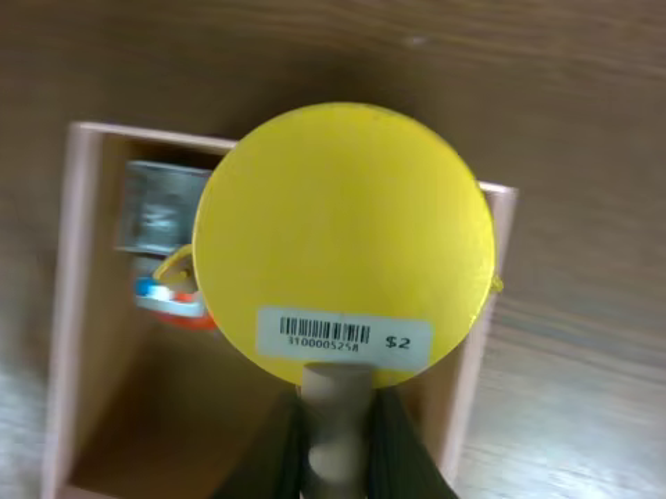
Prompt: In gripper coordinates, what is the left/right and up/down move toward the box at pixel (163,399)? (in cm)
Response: 11.0 cm left; 15.3 cm down

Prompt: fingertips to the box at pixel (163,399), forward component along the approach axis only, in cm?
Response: ~16.6 cm

